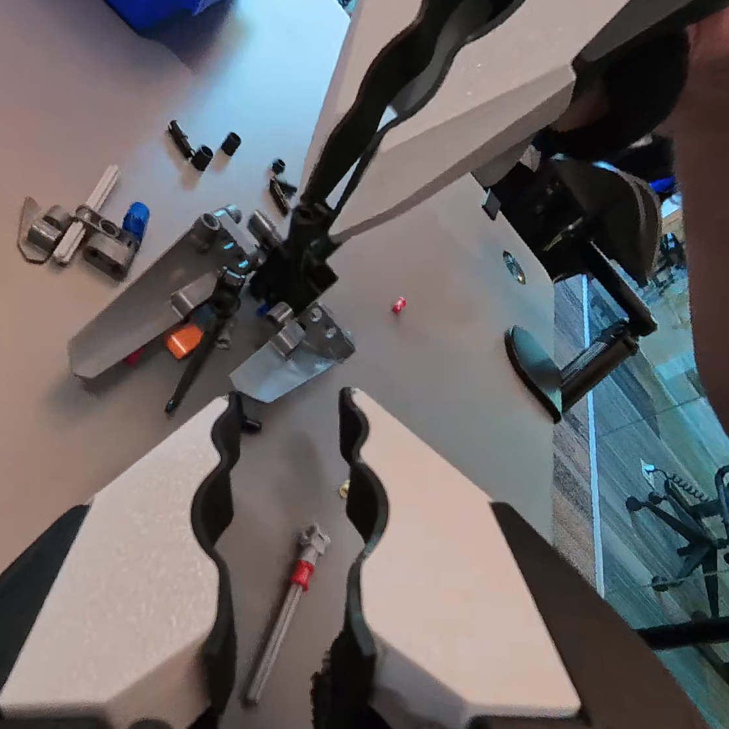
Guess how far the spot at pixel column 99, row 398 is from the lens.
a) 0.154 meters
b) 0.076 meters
a
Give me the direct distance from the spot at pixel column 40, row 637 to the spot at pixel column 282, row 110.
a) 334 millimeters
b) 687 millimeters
a
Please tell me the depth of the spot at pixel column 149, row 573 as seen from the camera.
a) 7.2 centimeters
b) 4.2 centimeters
a
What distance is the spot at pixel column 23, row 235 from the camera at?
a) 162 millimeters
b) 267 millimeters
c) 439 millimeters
a
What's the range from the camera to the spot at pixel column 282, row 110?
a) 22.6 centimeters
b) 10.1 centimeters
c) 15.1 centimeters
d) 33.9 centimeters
d
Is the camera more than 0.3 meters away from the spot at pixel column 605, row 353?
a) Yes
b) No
a
